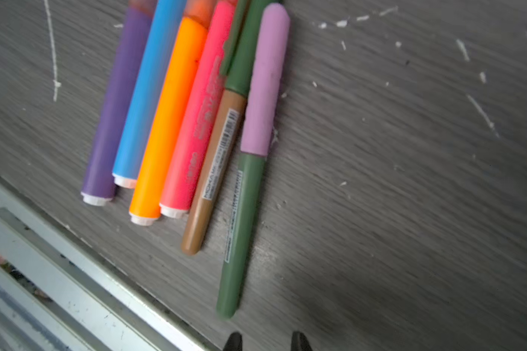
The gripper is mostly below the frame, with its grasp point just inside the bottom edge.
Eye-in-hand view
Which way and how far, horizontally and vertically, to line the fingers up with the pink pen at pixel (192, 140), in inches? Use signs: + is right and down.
-1.5, -2.3
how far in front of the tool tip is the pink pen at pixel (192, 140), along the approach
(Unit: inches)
2.2
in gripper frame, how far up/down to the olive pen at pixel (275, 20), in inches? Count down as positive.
-4.1
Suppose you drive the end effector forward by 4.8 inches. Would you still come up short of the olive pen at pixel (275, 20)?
No
